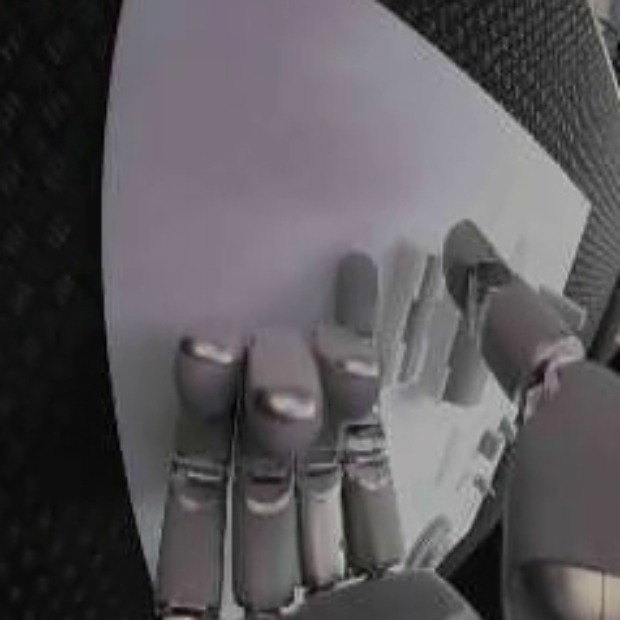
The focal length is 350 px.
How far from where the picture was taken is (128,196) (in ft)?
0.295

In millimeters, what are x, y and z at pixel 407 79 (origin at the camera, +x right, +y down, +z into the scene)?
(34, -73, 124)

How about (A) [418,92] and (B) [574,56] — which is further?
(B) [574,56]

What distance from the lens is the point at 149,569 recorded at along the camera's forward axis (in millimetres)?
128

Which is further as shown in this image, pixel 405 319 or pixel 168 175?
pixel 405 319

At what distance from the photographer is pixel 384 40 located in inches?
4.49

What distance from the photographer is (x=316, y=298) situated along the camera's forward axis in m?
0.135

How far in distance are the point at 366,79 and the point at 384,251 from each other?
0.057 meters

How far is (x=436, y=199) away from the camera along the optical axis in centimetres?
15.3

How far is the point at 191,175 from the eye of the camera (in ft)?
0.321

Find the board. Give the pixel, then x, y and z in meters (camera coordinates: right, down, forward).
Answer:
[285, 89], at (-0.010, -0.054, 0.104)

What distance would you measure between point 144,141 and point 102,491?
0.299ft

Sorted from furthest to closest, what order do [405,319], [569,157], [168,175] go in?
[569,157]
[405,319]
[168,175]

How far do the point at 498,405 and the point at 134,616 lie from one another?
0.302 meters

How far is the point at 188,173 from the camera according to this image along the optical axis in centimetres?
9.7

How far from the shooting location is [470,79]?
14.1cm

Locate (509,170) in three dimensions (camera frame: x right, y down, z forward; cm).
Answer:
(11.1, -6.9, 17.7)

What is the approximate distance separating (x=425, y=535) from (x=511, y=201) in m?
0.248
